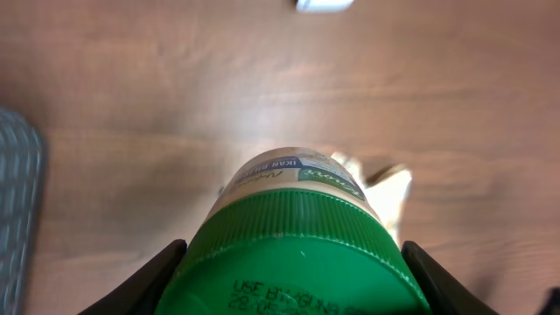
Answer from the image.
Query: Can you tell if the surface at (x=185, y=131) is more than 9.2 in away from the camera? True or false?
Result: True
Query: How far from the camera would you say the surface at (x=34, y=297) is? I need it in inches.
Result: 14.3 in
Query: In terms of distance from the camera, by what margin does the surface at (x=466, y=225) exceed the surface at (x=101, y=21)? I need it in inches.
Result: 6.5 in
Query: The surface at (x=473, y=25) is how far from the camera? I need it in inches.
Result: 20.1 in
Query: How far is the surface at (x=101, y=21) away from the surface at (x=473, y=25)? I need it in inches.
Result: 23.7 in
